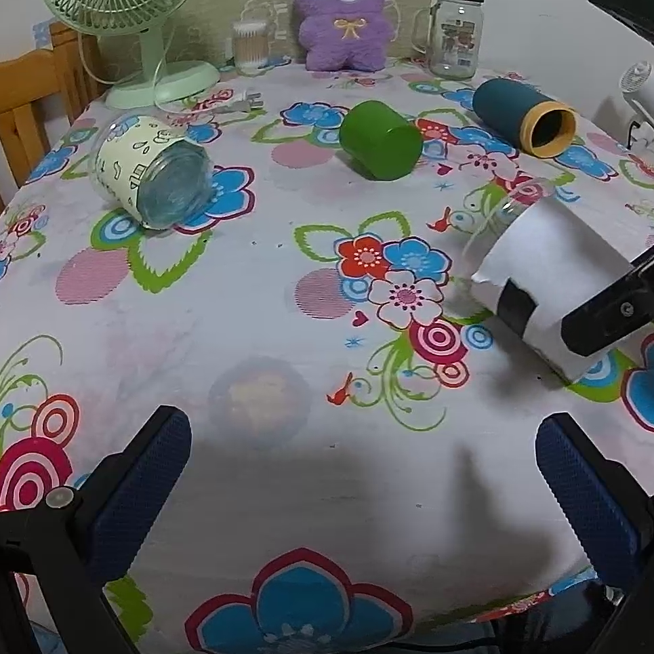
<question>If you were moving the jar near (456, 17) instead, would you move it right or left, as the camera sees it, to put it dead centre? Answer in JSON.</question>
<answer>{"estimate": "left"}</answer>
<question>Drag the jar horizontally toward the nearest side edge of the frame. Which of its sides is at the back, right or left? Answer in JSON.</question>
<answer>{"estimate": "left"}</answer>
<question>Would a line sliding down from the top of the photo reach the green cup before the jar? Answer in JSON.</question>
<answer>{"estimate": "no"}</answer>
